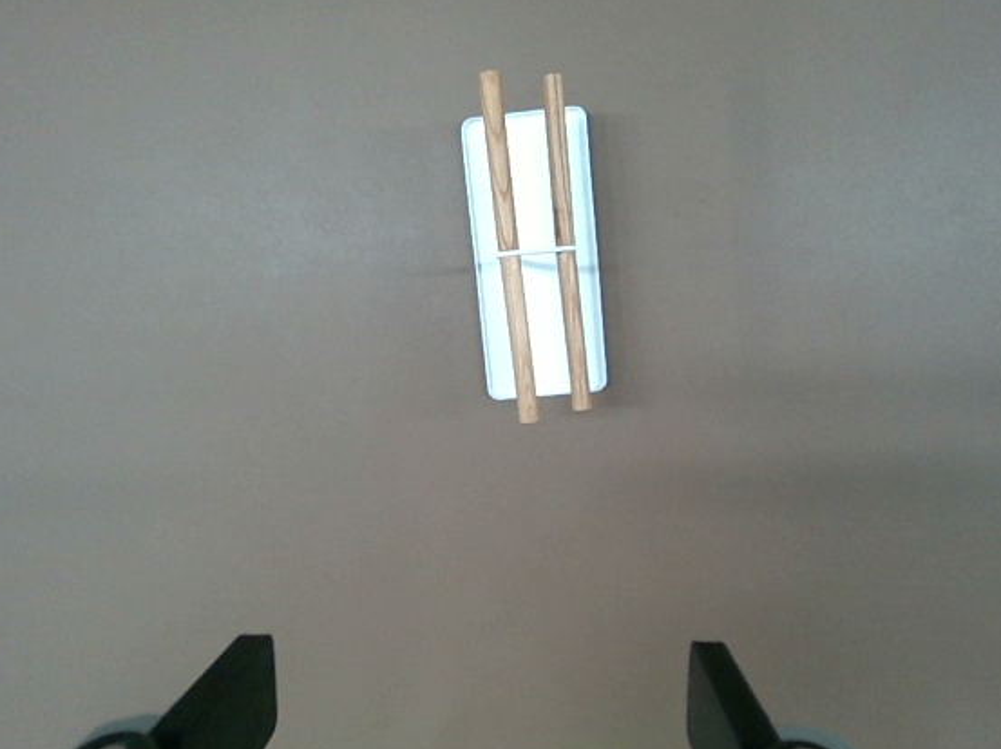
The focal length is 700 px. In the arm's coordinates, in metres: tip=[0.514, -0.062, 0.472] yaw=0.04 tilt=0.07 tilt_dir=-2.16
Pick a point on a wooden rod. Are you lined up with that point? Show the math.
Wooden rod: pixel (554, 96)
Where the gripper would land: (536, 411)
Error right in the image ≈ 0.020 m
Error up in the image ≈ 0.238 m
Image right, in the arm's axes = (cos(yaw), sin(yaw)) = (cos(0.04), sin(0.04)) = (0.999, 0.040)
Image up, in the arm's axes = (-sin(yaw), cos(yaw)) = (-0.040, 0.999)
Move = error right × image right + error up × image up = 0.020 × (0.999, 0.040) + 0.238 × (-0.040, 0.999) = (0.010, 0.239) m
Target = tip + move = (0.514, -0.062) + (0.010, 0.239) = (0.524, 0.177) m
Length of the move = √(0.010² + 0.239²) = 0.239 m
Lined up (within 0.02 m)? 0.239 ≥ 0.02, so no
